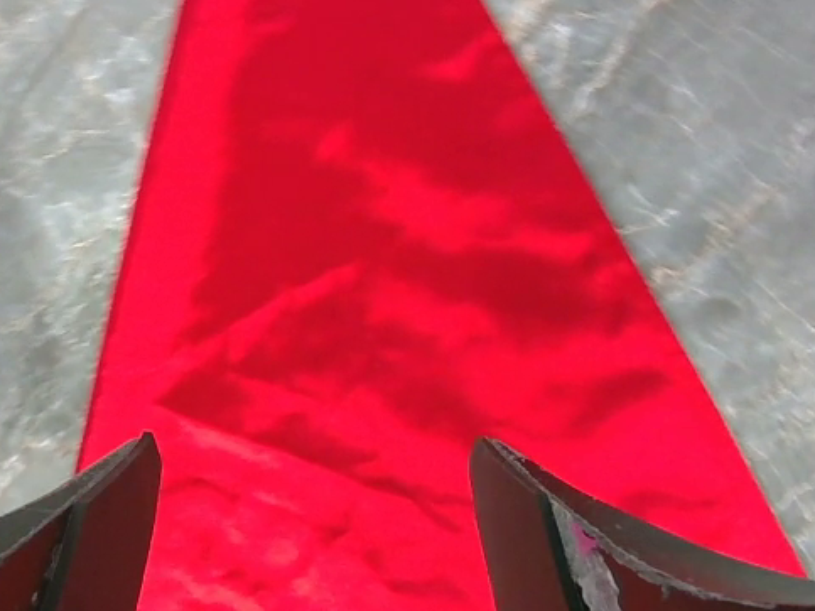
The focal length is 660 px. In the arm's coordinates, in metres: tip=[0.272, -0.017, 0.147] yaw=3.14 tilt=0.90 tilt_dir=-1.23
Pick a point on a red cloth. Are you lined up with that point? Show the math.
Red cloth: pixel (380, 275)
Spot straight below the gripper: (442, 402)
Offset right in the picture ~ -0.026 m
Offset up in the picture ~ 0.052 m
Picture right, in the arm's axes = (cos(yaw), sin(yaw)) = (cos(3.14), sin(3.14)) = (-1.000, 0.002)
Picture up, in the arm's axes = (-sin(yaw), cos(yaw)) = (-0.002, -1.000)
Move = offset right * picture right + offset up * picture up = -0.026 * (-1.000, 0.002) + 0.052 * (-0.002, -1.000) = (0.026, -0.052) m
Goal = tip + move = (0.272, -0.017) + (0.026, -0.052) = (0.298, -0.069) m
Length of the move = sqrt(0.026**2 + (-0.052)**2) = 0.058 m
Lined up (within 0.02 m)? 0.058 >= 0.02, so no
